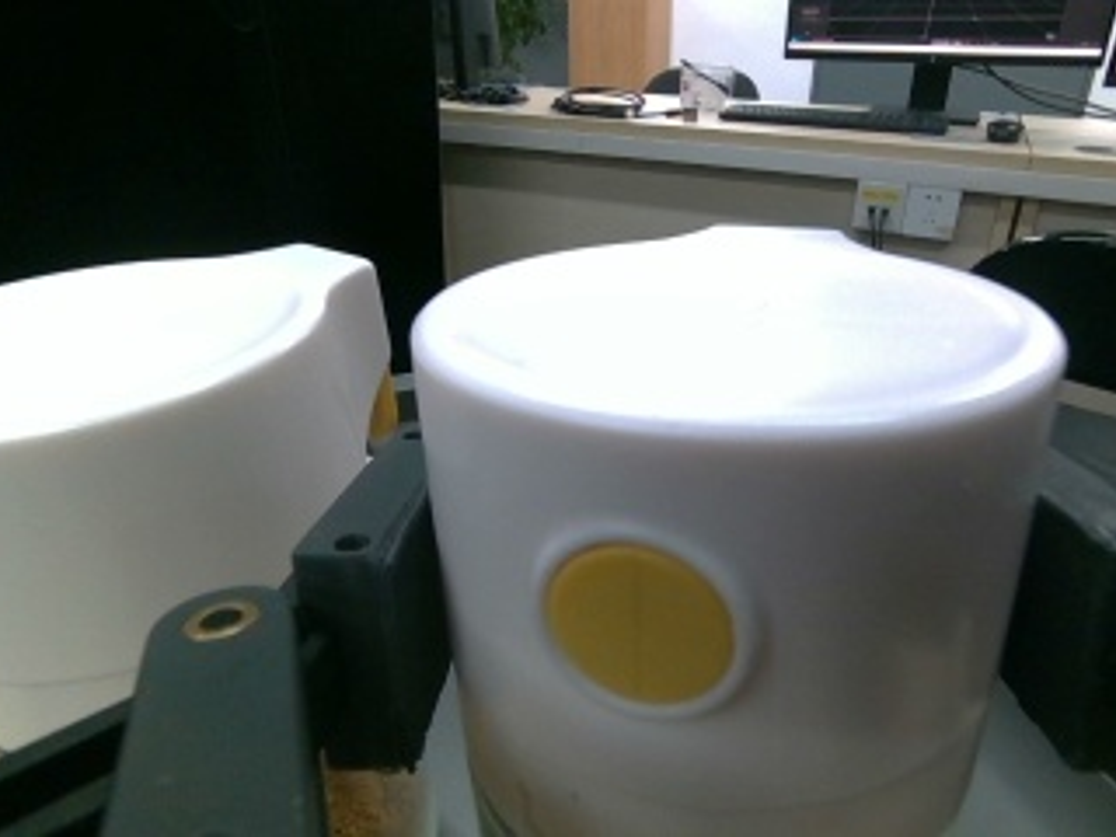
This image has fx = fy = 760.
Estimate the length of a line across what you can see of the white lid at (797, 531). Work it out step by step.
Physical size ≈ 5.4 cm
Opposite edges: (441, 531), (1023, 531)
Size in the image = 1023 - 441 = 582 px
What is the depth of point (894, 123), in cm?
144.4
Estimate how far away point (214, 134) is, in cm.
139.7
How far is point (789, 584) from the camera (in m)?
0.060
